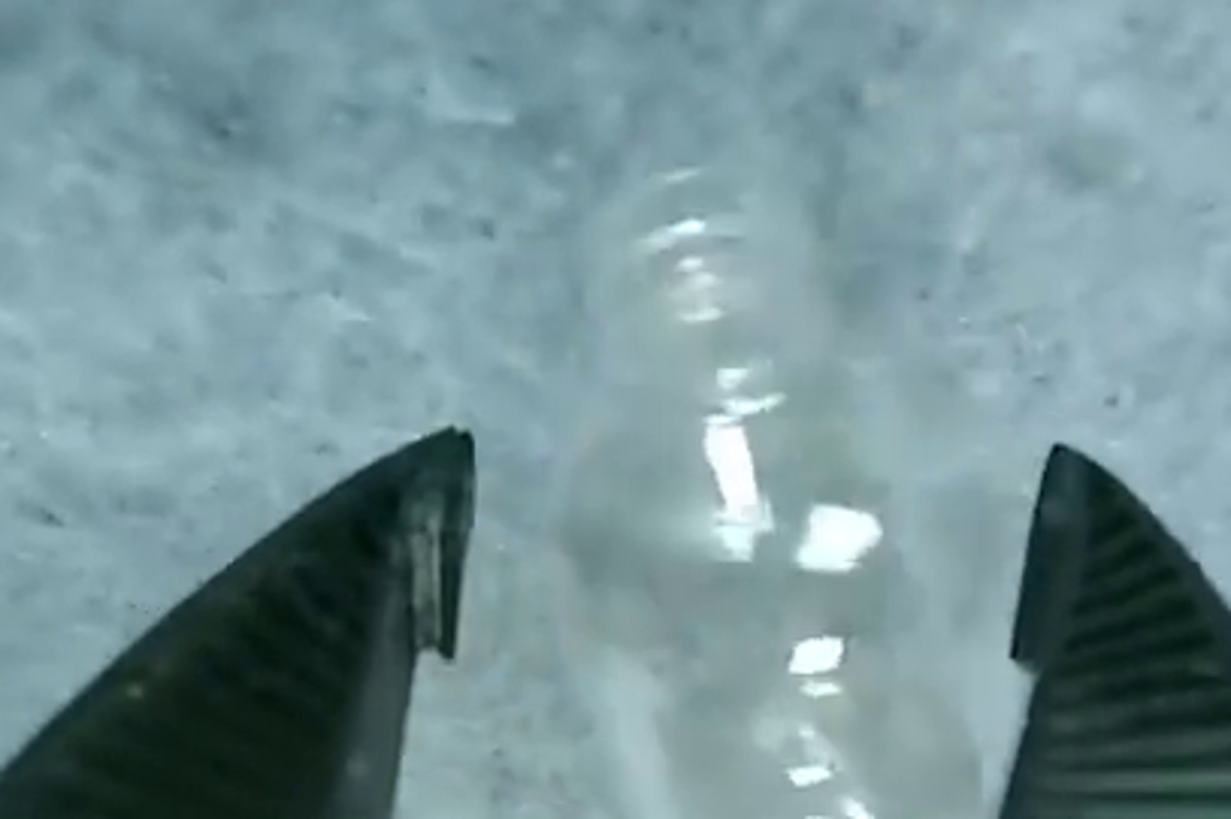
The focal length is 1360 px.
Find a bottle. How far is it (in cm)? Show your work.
Pixel: (763, 663)
Edges: (566, 634), (906, 533)
Apparent size = √((906 − 566)² + (634 − 533)²) = 355 px
Physical size ≈ 4.1 cm
Depth = focal length × physical size / apparent size = 1360 × 4.1 / 355 = 15.7 cm
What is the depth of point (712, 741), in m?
0.166
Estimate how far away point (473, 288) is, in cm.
13.8
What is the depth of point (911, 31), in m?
0.122
